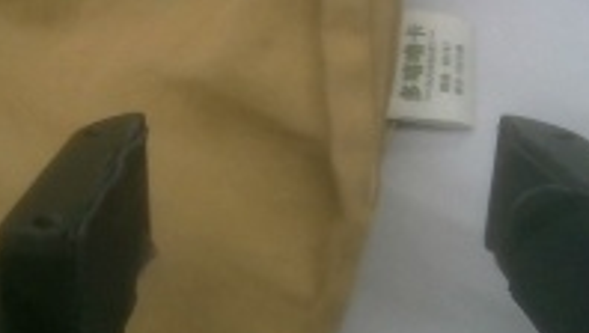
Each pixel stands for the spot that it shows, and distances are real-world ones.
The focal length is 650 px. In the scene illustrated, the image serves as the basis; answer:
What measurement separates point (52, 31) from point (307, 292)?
92mm

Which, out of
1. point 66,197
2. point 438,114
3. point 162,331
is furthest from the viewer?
point 438,114

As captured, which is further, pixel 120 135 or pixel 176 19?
pixel 176 19

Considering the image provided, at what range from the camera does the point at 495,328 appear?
130mm

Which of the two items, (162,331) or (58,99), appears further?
(58,99)

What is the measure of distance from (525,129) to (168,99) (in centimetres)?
7.4

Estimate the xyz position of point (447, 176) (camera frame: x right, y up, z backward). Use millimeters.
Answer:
(32, -2, -140)

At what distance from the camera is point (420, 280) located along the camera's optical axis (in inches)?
5.28

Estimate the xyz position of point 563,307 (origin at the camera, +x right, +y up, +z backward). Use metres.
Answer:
(0.034, -0.018, -0.085)

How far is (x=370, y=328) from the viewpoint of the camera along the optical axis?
0.133m

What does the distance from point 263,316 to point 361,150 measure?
0.034 metres

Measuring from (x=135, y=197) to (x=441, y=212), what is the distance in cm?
7.1

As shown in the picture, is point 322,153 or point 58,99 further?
point 58,99

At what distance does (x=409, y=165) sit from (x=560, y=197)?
5.9cm

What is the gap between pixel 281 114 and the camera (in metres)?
0.128

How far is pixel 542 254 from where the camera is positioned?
8.9cm

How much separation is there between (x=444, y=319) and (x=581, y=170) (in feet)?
0.186

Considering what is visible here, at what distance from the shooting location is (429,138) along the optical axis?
143 mm

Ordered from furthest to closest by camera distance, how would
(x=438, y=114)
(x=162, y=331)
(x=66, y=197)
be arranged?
(x=438, y=114) → (x=162, y=331) → (x=66, y=197)

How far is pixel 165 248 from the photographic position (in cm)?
12.2

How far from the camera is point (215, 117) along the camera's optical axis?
13.4cm

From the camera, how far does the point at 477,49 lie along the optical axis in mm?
148

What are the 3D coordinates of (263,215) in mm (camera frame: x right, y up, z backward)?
(-6, -9, -123)
